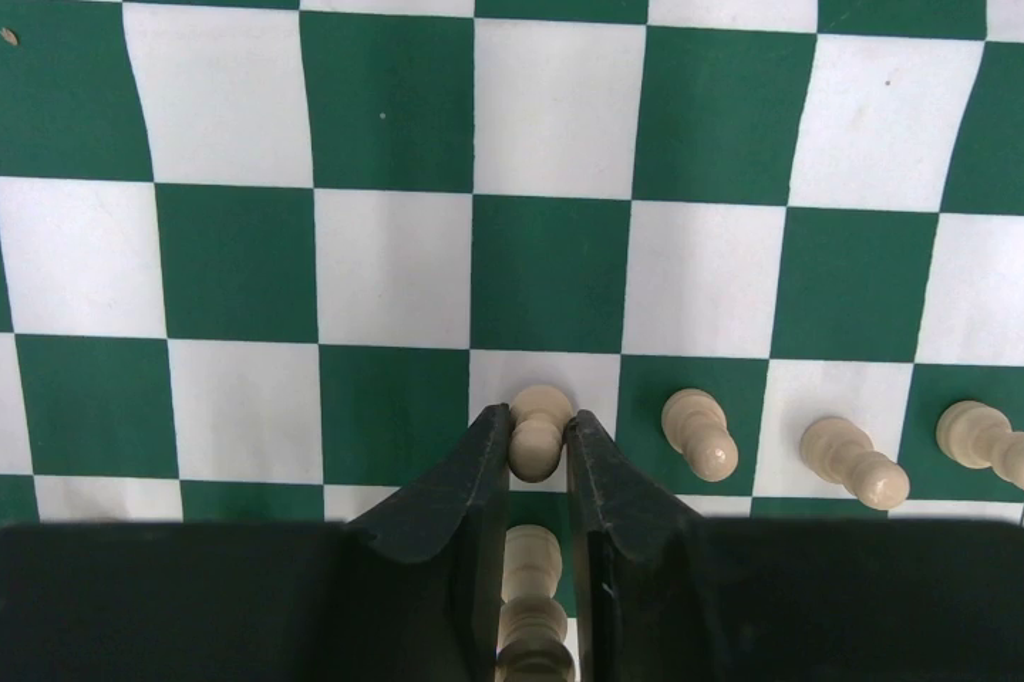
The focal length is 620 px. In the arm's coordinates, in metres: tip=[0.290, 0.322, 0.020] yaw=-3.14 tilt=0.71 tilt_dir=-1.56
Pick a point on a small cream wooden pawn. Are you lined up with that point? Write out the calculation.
Small cream wooden pawn: pixel (980, 441)
Where the gripper would land if it went straight down: (536, 422)
Offset right in the image ≈ 0.107 m
Offset up in the image ≈ -0.003 m
Image right, in the arm's axes = (cos(yaw), sin(yaw)) = (cos(-3.14), sin(-3.14)) = (-1.000, -0.002)
Image up, in the arm's axes = (-sin(yaw), cos(yaw)) = (0.002, -1.000)
Move = offset right × image right + offset up × image up = 0.107 × (-1.000, -0.002) + (-0.003) × (0.002, -1.000) = (-0.107, 0.003) m
New position = tip + move = (0.290, 0.322) + (-0.107, 0.003) = (0.183, 0.325) m
Length of the move = √((-0.107)² + 0.003²) = 0.107 m
Lined up (within 0.02 m)? 0.107 ≥ 0.02, so no
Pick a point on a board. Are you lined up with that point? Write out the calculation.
Board: pixel (336, 216)
Where the gripper would land if it went straight down: (536, 422)
Offset right in the image ≈ -0.047 m
Offset up in the image ≈ 0.049 m
Image right, in the arm's axes = (cos(yaw), sin(yaw)) = (cos(-3.14), sin(-3.14)) = (-1.000, -0.002)
Image up, in the arm's axes = (-sin(yaw), cos(yaw)) = (0.002, -1.000)
Move = offset right × image right + offset up × image up = -0.047 × (-1.000, -0.002) + 0.049 × (0.002, -1.000) = (0.047, -0.049) m
New position = tip + move = (0.290, 0.322) + (0.047, -0.049) = (0.337, 0.273) m
Length of the move = √(0.047² + (-0.049)²) = 0.068 m
Lined up (within 0.02 m)? 0.068 ≥ 0.02, so no
